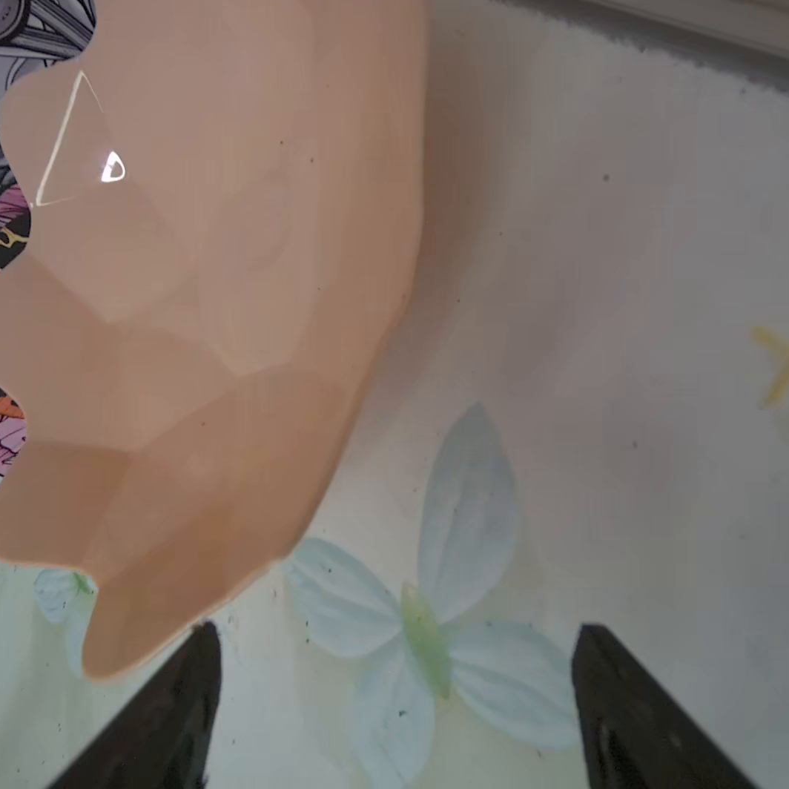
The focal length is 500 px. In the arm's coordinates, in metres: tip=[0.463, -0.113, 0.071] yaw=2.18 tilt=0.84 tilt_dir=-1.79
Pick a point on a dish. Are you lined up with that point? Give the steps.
Dish: pixel (224, 268)
Spot straight below the gripper: (518, 580)
Gap right in the image ≈ -0.134 m
Gap up in the image ≈ 0.108 m
Image right, in the arm's axes = (cos(yaw), sin(yaw)) = (cos(2.18), sin(2.18)) = (-0.572, 0.820)
Image up, in the arm's axes = (-sin(yaw), cos(yaw)) = (-0.820, -0.572)
Move = gap right * image right + gap up * image up = -0.134 * (-0.572, 0.820) + 0.108 * (-0.820, -0.572) = (-0.012, -0.172) m
Target = tip + move = (0.463, -0.113) + (-0.012, -0.172) = (0.451, -0.285) m
Length of the move = sqrt((-0.012)^2 + (-0.172)^2) = 0.172 m
Lined up (within 0.02 m)? 0.172 >= 0.02, so no
